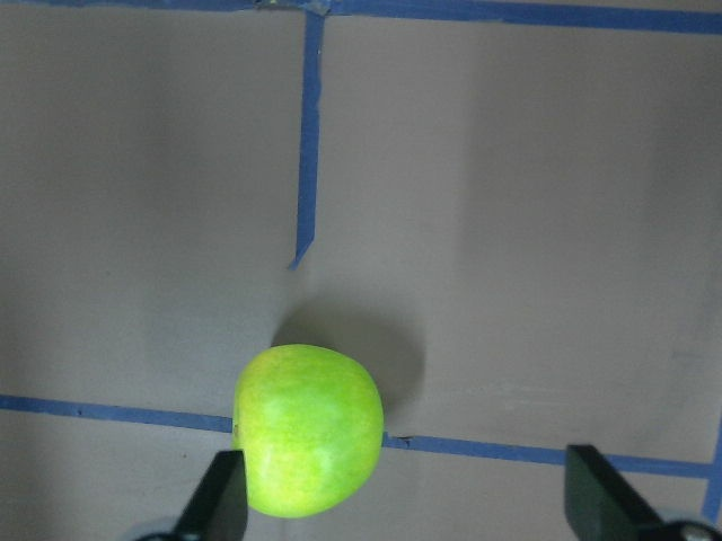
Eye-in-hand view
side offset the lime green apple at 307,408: 37 millimeters left.
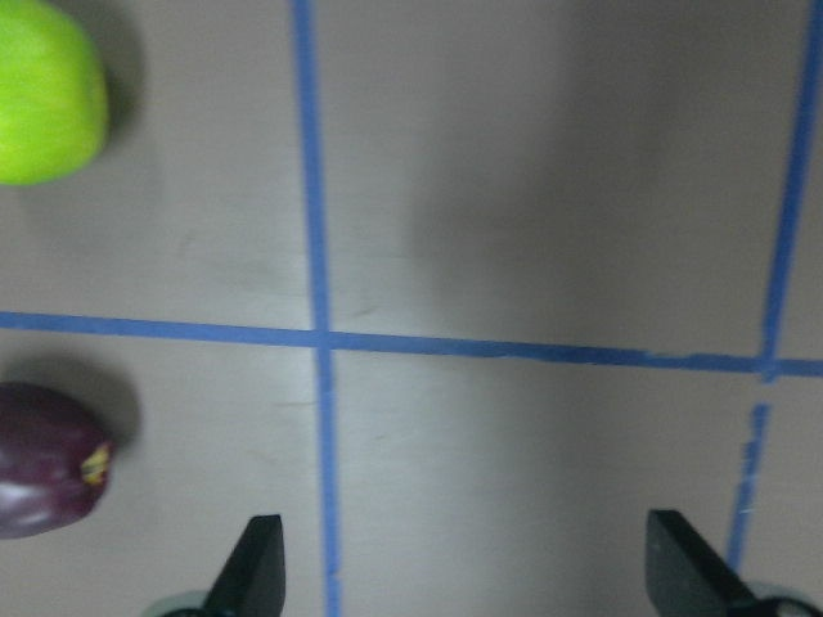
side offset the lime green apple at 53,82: 155 millimeters left.
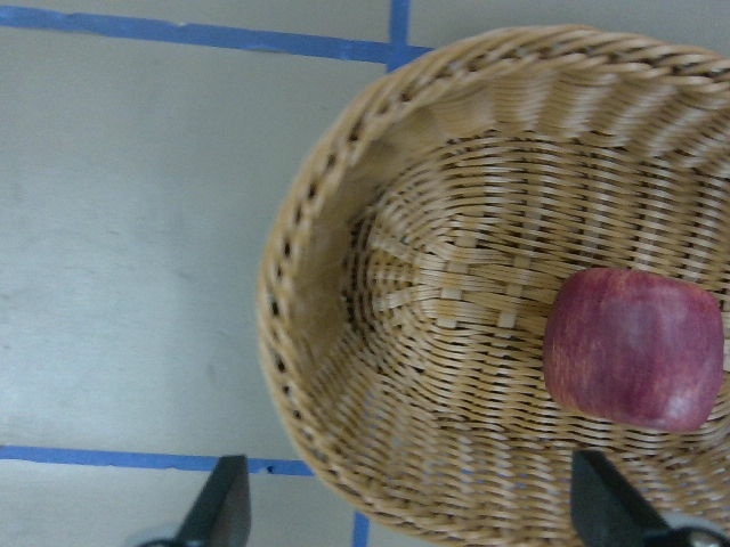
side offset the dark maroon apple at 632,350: 108 millimeters right.
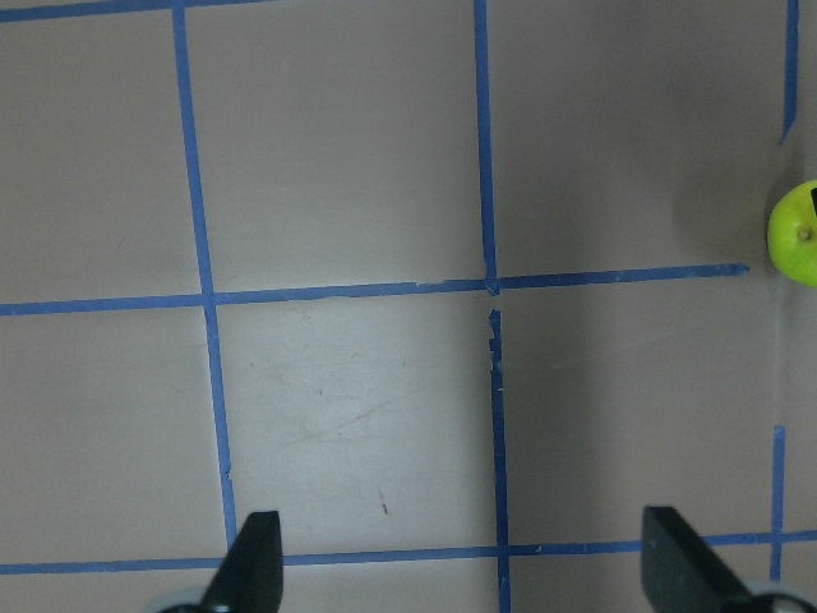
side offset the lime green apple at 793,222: 272 millimeters right.
